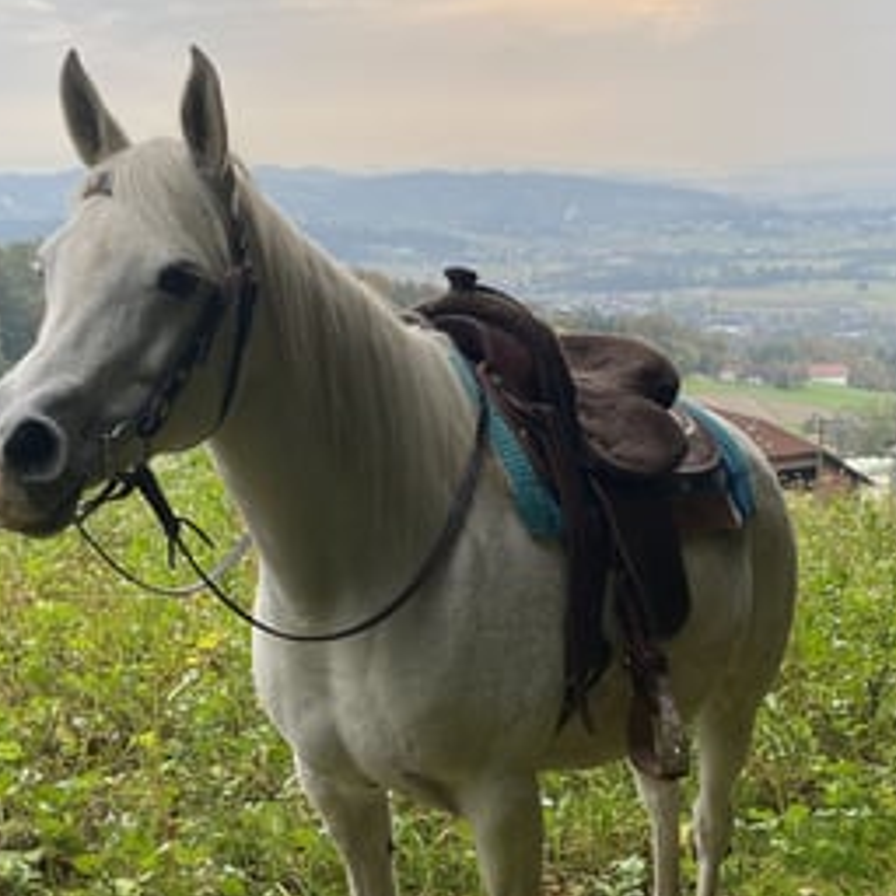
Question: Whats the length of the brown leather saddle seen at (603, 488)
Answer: About 1.05 m.

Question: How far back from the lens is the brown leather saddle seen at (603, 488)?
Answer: About 3.02 m.

